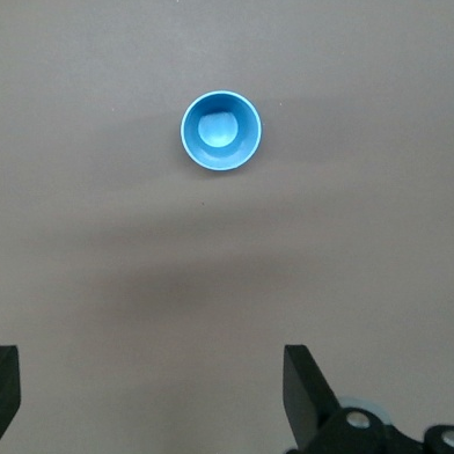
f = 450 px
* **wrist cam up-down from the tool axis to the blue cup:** Up by 9.9 cm.
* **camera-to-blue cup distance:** 55.3 cm.
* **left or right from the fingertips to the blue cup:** Right.
